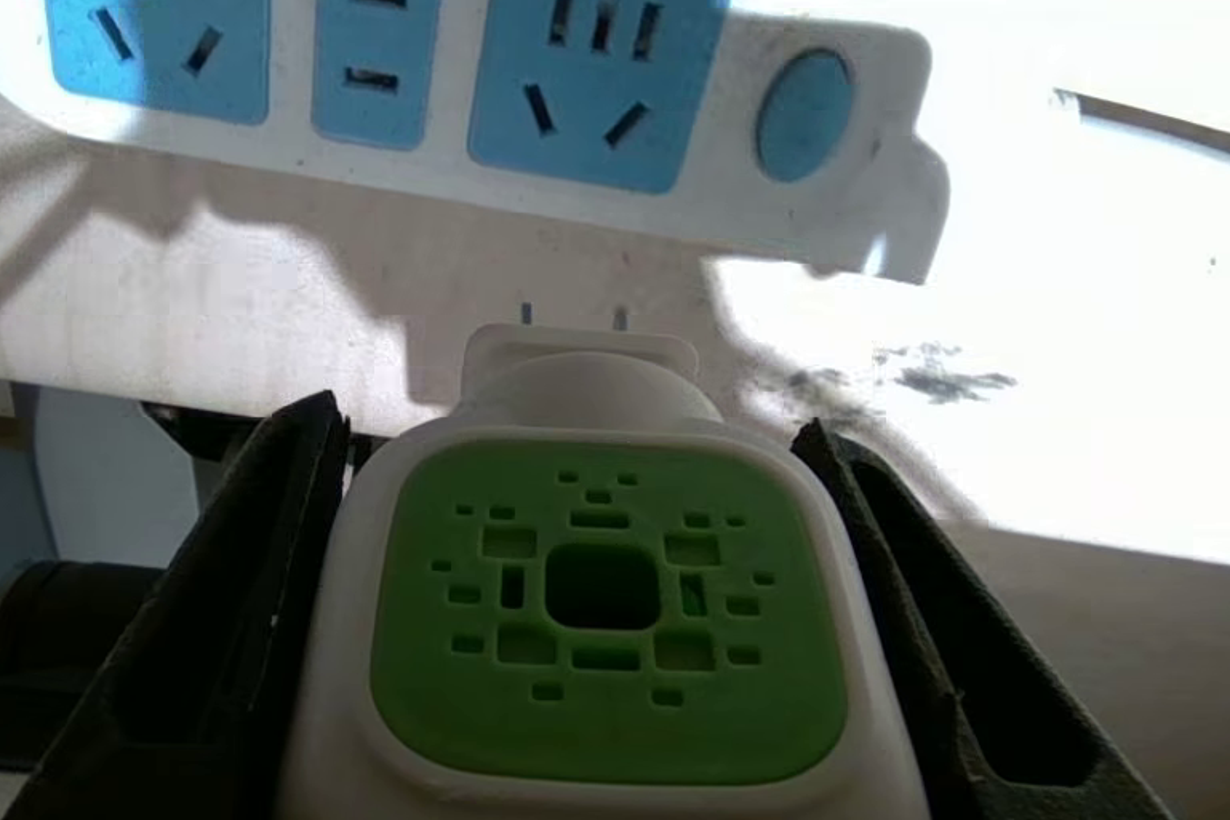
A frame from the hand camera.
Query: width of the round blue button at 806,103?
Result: Maybe 1.6 cm.
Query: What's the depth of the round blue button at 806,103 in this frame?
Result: It's roughly 18.9 cm from the lens.
